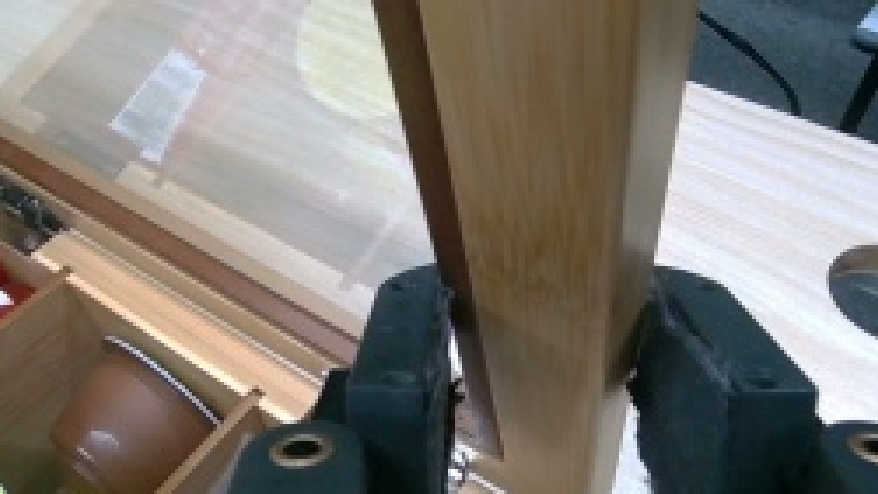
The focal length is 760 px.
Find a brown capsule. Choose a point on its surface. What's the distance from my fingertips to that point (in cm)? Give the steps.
Where the fingertips would meet: at (537, 320), depth ≈ 11.2 cm
Brown capsule: at (124, 429), depth ≈ 19.4 cm
Ahead = object depth − fingertip depth = 19.4 − 11.2 = 8.2 cm
Right of the fingertips ≈ -9.9 cm
Down from the fingertips ≈ 3.3 cm
Total distance = √(ahead² + right² + down²) = √(8.2² + (-9.9)² + 3.3²) = 13.3 cm
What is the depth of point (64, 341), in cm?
20.7
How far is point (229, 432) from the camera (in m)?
0.17
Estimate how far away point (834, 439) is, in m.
0.07
